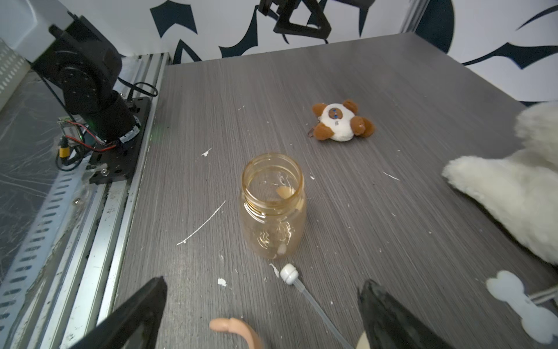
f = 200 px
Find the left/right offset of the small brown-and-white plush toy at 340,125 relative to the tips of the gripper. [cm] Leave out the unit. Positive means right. 11
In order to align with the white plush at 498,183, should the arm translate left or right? right
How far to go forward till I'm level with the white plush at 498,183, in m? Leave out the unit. 0.13
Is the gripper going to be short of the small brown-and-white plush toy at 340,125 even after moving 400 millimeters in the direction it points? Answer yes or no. No
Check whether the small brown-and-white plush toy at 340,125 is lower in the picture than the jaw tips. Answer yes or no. No
